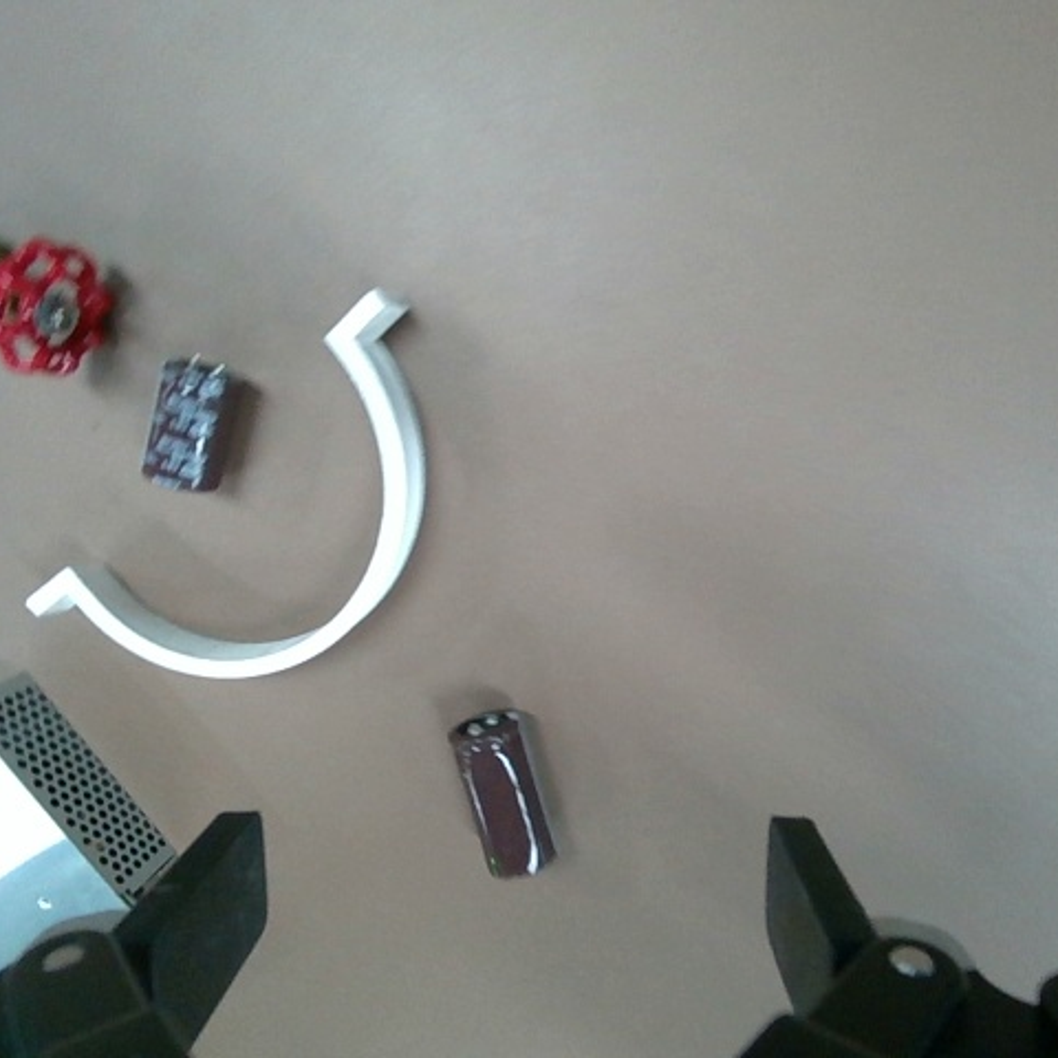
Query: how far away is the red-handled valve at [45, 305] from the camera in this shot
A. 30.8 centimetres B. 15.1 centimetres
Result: A. 30.8 centimetres
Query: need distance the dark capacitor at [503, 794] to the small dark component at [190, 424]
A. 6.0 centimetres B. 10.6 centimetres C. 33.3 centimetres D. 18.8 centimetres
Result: D. 18.8 centimetres
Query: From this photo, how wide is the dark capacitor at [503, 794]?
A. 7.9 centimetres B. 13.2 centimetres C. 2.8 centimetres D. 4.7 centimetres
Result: C. 2.8 centimetres
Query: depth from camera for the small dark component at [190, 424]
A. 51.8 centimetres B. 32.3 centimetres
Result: B. 32.3 centimetres
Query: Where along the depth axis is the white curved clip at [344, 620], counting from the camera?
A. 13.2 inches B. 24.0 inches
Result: A. 13.2 inches
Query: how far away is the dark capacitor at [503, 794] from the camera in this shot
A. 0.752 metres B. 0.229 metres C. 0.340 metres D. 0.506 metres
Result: C. 0.340 metres
